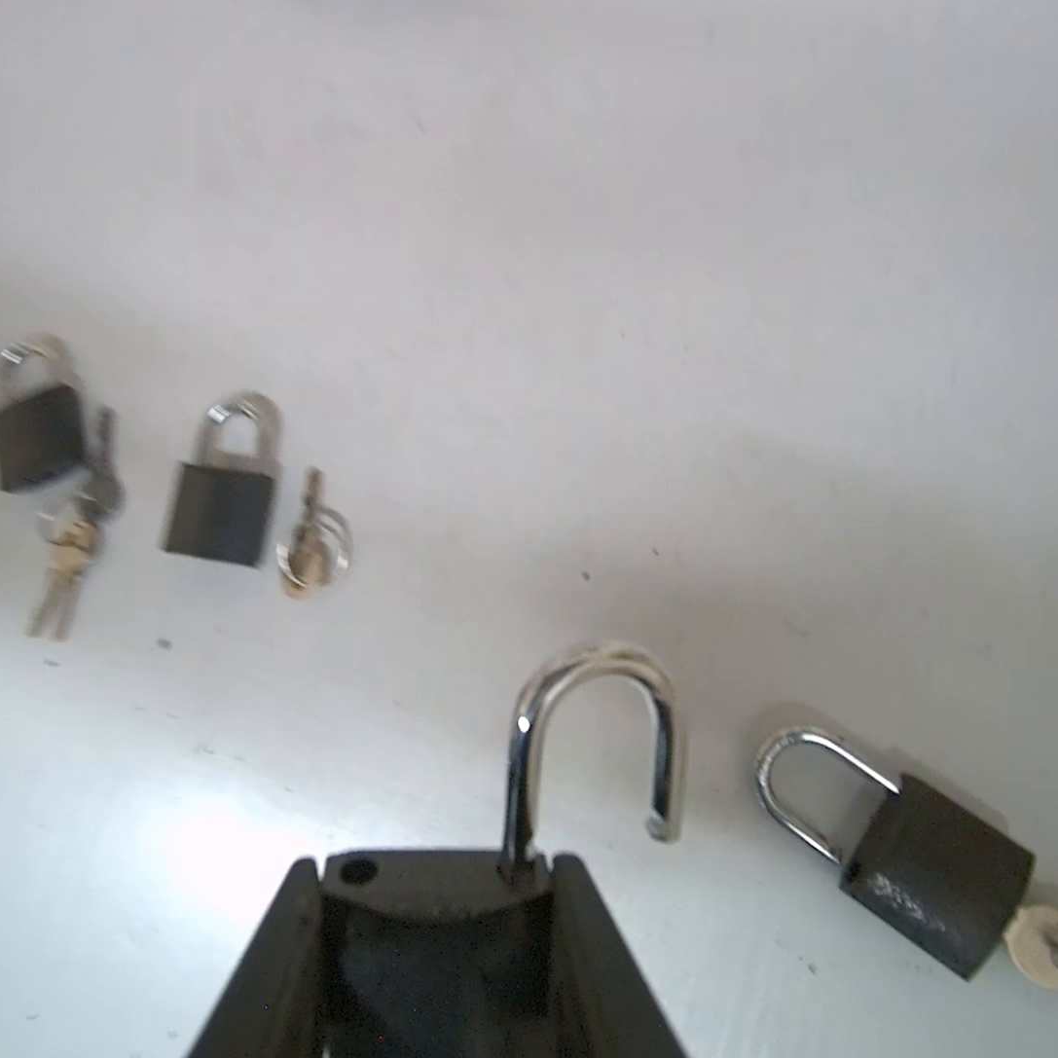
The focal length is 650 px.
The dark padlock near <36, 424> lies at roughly 23.1 centimeters from the camera.
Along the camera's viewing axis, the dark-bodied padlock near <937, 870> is 15.1 centimeters out.
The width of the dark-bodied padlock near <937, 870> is 3.1 centimeters.
